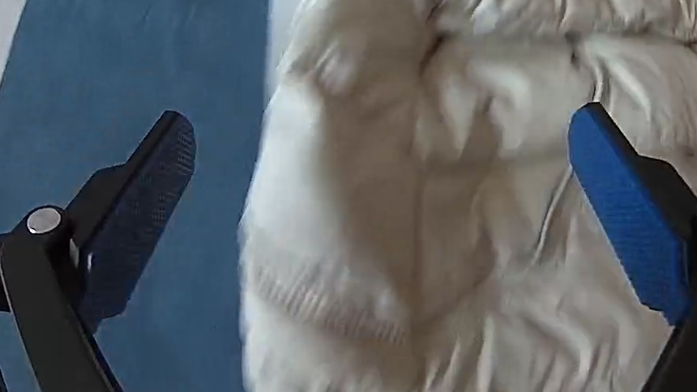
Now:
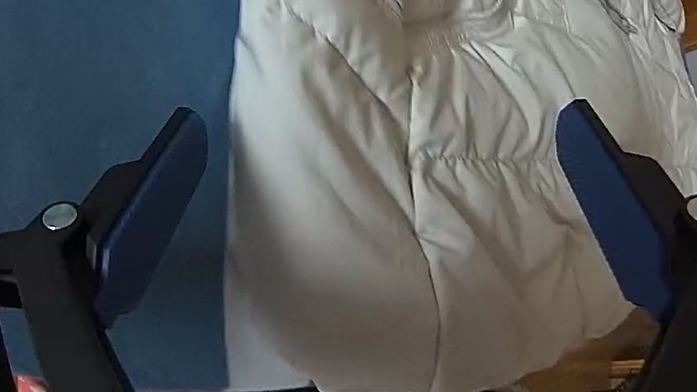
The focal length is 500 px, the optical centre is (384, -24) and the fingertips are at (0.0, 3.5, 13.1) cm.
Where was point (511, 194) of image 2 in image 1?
out of view
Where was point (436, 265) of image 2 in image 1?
out of view
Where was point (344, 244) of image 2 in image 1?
out of view
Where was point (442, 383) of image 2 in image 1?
out of view
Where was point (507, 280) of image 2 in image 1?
out of view
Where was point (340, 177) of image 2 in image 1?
out of view
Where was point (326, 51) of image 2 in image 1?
out of view
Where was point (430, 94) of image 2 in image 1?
[445, 390]
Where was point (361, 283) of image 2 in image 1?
out of view
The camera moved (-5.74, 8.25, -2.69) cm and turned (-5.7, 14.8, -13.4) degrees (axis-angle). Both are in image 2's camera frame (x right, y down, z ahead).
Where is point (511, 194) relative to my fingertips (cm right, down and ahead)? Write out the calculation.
Match in image 1: out of view, so can't triangulate
Depth: about 17.1 cm
Right of the camera: about 4.8 cm
Down from the camera: about 8.2 cm
From the fingertips = (right, down, depth) - fingertips = (4.8, 8.2, 17.1) - (0.0, 3.5, 13.1) = (4.8, 4.7, 4.0) cm
Would the fingertips close on that exact spot? no
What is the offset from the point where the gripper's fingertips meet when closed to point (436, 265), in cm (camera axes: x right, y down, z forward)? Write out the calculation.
Match in image 1: out of view, so can't triangulate
Depth: about 12.6 cm
Right of the camera: about 1.5 cm
Down from the camera: about 8.3 cm
From the fingertips = (right, down, depth) - fingertips = (1.5, 8.3, 12.6) - (0.0, 3.5, 13.1) = (1.5, 4.8, -0.5) cm
Would the fingertips close on that exact spot? no
